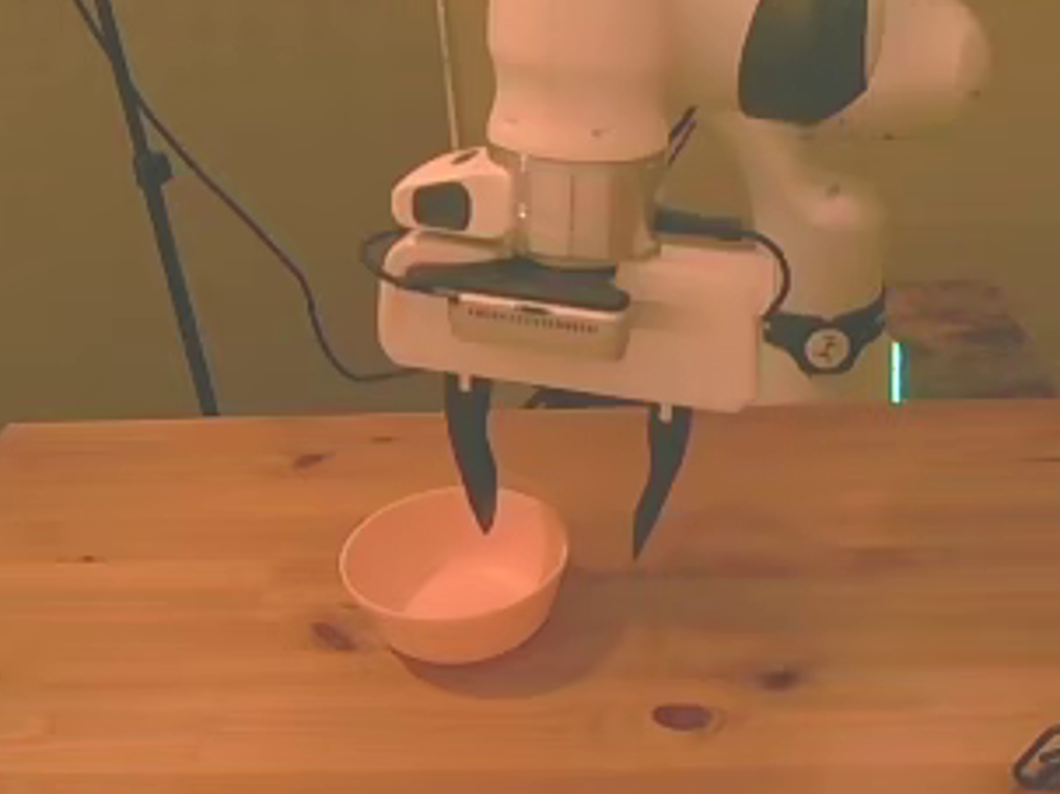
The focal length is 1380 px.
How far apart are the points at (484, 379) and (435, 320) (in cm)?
4.1
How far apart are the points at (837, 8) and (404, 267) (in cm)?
24.4
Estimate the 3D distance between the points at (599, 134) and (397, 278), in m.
0.14
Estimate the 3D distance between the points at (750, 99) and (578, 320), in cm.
13.8
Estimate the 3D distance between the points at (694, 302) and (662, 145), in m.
0.08
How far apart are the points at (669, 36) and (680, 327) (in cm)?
13.7
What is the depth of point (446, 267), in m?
0.70
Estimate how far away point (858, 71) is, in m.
0.67
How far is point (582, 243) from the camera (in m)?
0.65
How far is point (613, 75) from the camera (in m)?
0.61
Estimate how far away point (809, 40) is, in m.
0.65
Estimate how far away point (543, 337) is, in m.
0.70
